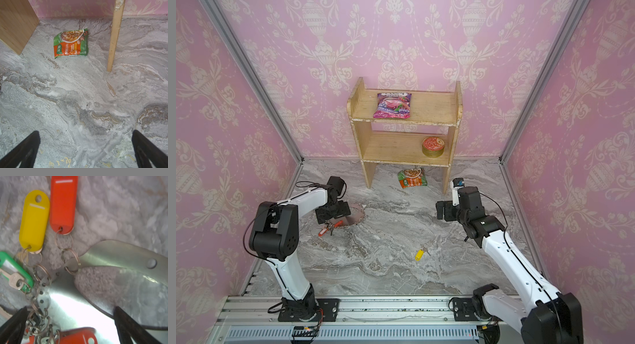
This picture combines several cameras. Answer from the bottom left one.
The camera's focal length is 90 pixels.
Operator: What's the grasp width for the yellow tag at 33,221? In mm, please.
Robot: 22
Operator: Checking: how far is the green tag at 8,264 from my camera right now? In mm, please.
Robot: 96
